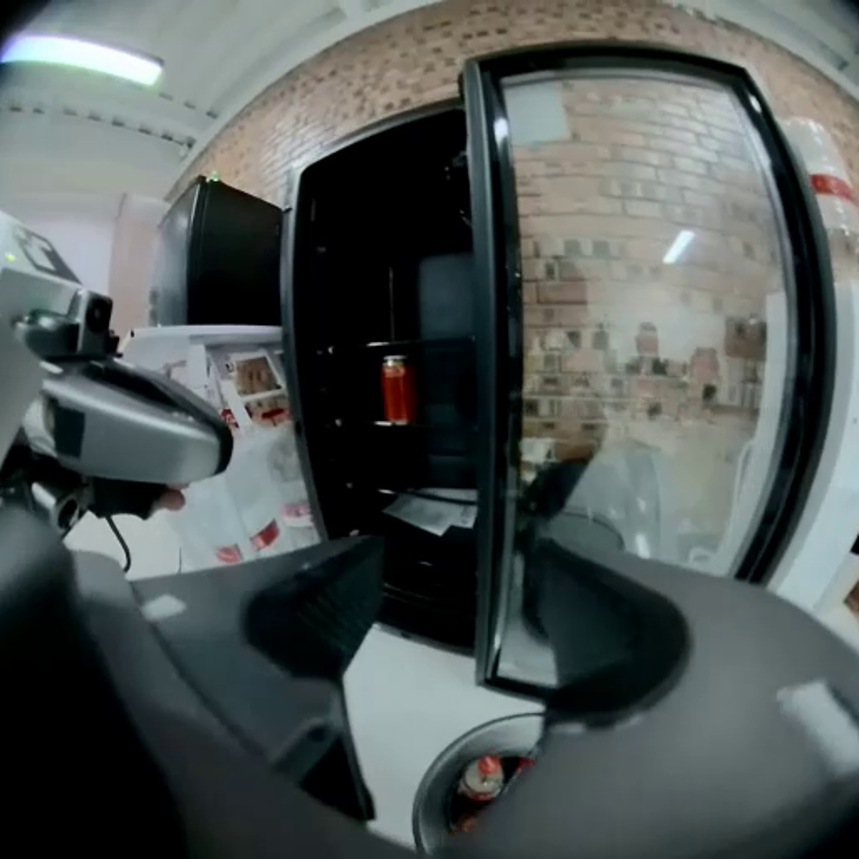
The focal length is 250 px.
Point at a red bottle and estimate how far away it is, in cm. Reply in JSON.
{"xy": [396, 391], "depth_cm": 42.4}
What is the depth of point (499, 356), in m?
0.232
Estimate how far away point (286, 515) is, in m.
0.685
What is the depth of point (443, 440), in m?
0.690
